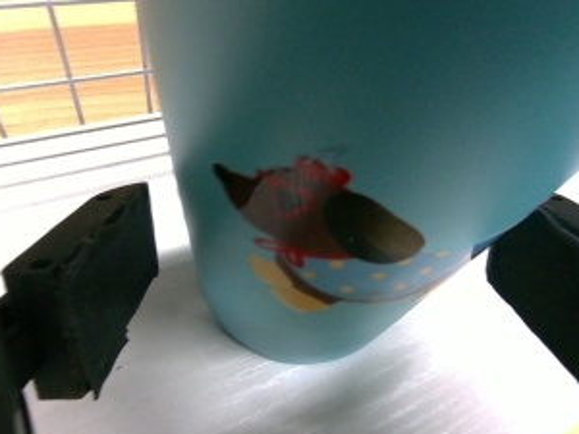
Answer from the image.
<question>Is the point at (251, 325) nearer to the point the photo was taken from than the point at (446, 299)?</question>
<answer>yes</answer>
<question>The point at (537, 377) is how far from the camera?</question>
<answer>It's roughly 12.2 centimeters from the lens.</answer>
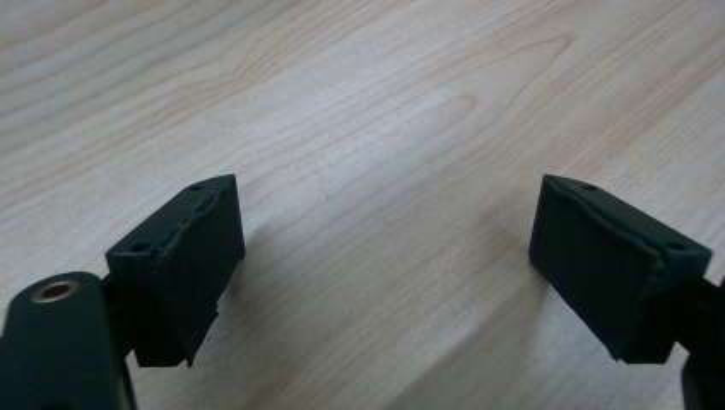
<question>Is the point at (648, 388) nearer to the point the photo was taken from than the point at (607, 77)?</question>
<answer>yes</answer>
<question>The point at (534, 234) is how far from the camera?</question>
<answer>It's roughly 9.7 centimeters from the lens.</answer>
